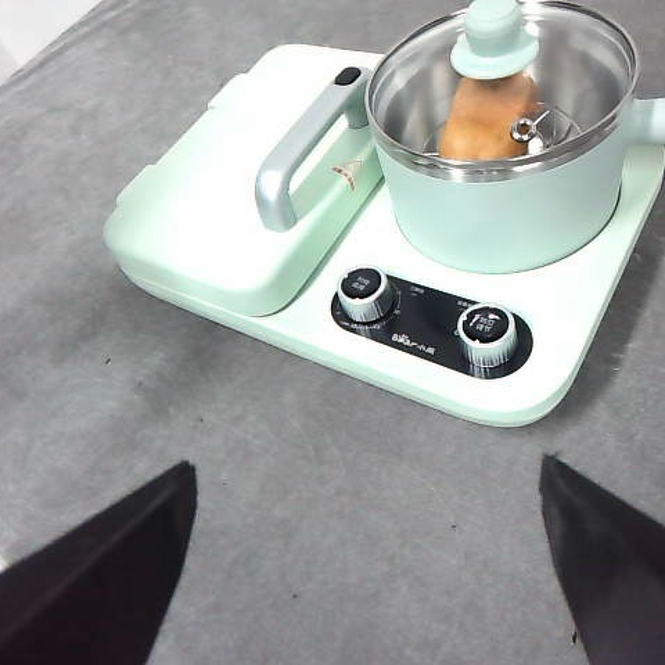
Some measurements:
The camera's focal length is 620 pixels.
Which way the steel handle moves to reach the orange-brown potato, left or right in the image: right.
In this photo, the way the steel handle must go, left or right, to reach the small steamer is right.
